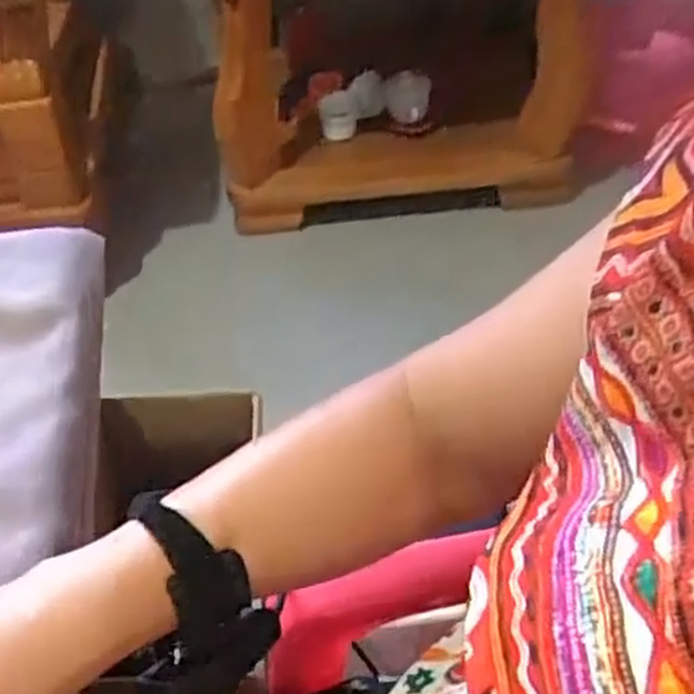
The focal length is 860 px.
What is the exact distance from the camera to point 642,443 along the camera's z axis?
11.34 inches

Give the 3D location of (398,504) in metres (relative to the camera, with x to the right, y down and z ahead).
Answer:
(0.023, 0.073, 0.398)

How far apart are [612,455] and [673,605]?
0.072m

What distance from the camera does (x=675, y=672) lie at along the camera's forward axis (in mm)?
231

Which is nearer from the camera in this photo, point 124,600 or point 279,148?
point 124,600

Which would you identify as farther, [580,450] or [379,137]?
[379,137]

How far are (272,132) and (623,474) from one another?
1.586 m

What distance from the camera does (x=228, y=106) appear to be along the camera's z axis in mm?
1681

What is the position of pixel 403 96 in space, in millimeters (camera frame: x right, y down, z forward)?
(101, -475, 1745)

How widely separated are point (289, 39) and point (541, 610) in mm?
1486

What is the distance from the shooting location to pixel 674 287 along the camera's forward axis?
272mm

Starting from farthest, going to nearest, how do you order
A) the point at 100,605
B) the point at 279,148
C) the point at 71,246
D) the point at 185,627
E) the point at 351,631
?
the point at 279,148
the point at 71,246
the point at 351,631
the point at 185,627
the point at 100,605

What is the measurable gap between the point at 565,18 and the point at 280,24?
469 millimetres

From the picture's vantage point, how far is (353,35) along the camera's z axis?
163.5 centimetres

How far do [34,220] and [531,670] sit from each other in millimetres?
1370

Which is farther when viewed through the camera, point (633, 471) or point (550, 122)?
point (550, 122)

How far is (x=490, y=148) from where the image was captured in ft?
5.361

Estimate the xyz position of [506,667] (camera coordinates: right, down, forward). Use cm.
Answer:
(4.8, 9.6, 25.9)

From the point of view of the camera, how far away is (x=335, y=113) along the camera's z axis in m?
1.727

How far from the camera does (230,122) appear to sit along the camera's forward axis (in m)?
1.722

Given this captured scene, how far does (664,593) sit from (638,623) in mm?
12

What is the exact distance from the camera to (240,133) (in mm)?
1738

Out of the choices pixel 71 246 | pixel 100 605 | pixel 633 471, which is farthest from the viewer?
pixel 71 246
